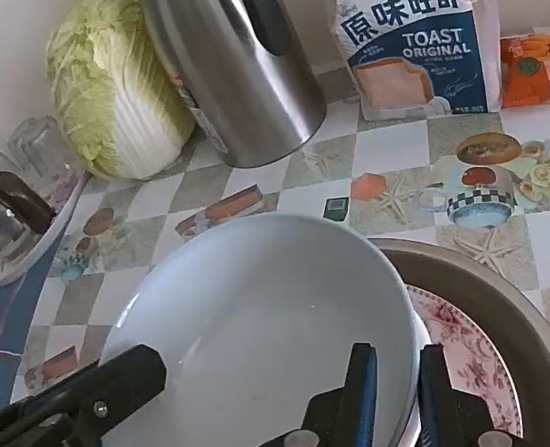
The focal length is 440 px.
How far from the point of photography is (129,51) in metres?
0.394

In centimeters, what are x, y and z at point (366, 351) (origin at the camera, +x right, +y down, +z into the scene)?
(2.3, 3.3, 10.9)

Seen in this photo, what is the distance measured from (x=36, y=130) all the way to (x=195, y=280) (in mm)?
551

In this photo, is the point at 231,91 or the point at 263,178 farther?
the point at 263,178

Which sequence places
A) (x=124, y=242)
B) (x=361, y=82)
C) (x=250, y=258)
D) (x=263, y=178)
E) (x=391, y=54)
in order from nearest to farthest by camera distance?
(x=250, y=258) → (x=391, y=54) → (x=361, y=82) → (x=263, y=178) → (x=124, y=242)

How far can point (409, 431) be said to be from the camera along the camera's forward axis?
0.100m

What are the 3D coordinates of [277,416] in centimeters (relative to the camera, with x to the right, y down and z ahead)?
(-0.2, 6.8, 14.7)

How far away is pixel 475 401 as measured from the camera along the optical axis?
0.085 m

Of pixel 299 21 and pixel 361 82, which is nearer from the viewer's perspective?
pixel 361 82

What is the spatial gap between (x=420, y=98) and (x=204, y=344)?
29.1cm

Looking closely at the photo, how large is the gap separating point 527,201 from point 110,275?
1.307 ft

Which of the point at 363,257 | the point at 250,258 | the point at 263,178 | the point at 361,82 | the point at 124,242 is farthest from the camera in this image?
the point at 124,242

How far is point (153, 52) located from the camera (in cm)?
41.7

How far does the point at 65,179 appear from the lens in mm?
609

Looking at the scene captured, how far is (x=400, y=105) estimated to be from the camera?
37.5cm

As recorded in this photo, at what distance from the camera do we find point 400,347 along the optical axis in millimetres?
119

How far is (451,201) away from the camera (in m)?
0.311

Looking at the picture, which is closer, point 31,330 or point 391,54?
point 391,54

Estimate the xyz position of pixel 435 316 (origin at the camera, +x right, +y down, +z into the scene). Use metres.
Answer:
(0.083, 0.049, 0.216)

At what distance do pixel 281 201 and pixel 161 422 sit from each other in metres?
0.263

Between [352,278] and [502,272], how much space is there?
0.169 m

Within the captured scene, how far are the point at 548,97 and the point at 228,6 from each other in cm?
28.6

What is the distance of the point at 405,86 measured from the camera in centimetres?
35.5
